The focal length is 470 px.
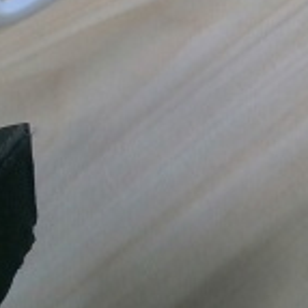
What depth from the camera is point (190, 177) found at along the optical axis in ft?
0.474

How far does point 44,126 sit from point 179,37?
56mm

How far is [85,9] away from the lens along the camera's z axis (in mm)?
170

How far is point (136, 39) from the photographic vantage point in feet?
0.539

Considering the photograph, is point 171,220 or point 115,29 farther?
point 115,29

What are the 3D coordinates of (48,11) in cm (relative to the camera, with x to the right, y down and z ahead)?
(-3.9, -5.3, 17.1)

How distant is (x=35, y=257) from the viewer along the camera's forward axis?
0.137 m

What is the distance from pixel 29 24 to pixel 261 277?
11.7 centimetres

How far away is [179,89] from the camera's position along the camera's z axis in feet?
0.512

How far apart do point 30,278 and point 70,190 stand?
2.7 centimetres

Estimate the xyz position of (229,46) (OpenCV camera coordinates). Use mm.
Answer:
(27, -38, 162)

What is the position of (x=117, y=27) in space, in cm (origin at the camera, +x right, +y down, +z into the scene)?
(-1.3, -4.6, 16.7)

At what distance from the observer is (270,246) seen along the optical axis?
0.446 feet

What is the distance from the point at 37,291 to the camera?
13.4 centimetres

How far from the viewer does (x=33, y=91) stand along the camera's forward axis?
0.158m

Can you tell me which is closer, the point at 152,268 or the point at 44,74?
the point at 152,268

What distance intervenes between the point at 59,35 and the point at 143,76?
35mm

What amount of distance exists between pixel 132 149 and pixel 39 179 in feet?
0.099

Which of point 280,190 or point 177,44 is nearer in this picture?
point 280,190

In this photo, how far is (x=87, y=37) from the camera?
0.543 feet
